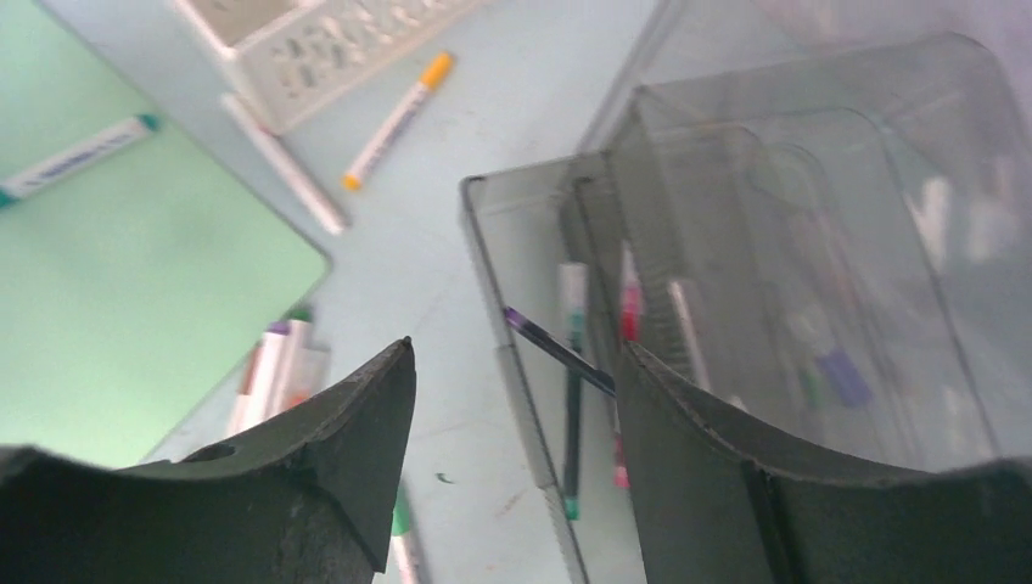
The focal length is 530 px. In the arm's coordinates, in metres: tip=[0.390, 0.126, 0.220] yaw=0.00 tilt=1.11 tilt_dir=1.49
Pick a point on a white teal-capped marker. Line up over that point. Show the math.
White teal-capped marker: pixel (134, 128)
Where the gripper would land: (471, 383)
Offset right in the picture ≈ -0.221 m
Offset up in the picture ≈ 0.161 m
Picture right, in the arm's axes = (cos(yaw), sin(yaw)) = (cos(0.00), sin(0.00)) = (1.000, 0.000)
Picture up, in the arm's axes = (-sin(yaw), cos(yaw)) = (0.000, 1.000)
Move = offset right · picture right + offset up · picture up = -0.221 · (1.000, 0.000) + 0.161 · (0.000, 1.000) = (-0.221, 0.161) m
Goal = tip + move = (0.390, 0.126) + (-0.221, 0.161) = (0.169, 0.287) m
Length of the move = √((-0.221)² + 0.161²) = 0.273 m
Already lined up (within 0.02 m)? 0.273 ≥ 0.02, so no
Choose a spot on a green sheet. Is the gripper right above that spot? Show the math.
Green sheet: pixel (156, 267)
Where the gripper would land: (471, 383)
Offset right in the picture ≈ -0.202 m
Offset up in the picture ≈ 0.072 m
Picture right, in the arm's axes = (cos(yaw), sin(yaw)) = (cos(0.00), sin(0.00)) = (1.000, 0.000)
Picture up, in the arm's axes = (-sin(yaw), cos(yaw)) = (0.000, 1.000)
Move = offset right · picture right + offset up · picture up = -0.202 · (1.000, 0.000) + 0.072 · (0.000, 1.000) = (-0.202, 0.072) m
Goal = tip + move = (0.390, 0.126) + (-0.202, 0.072) = (0.188, 0.198) m
Length of the move = √((-0.202)² + 0.072²) = 0.214 m
Lined up (within 0.02 m)? 0.214 ≥ 0.02, so no
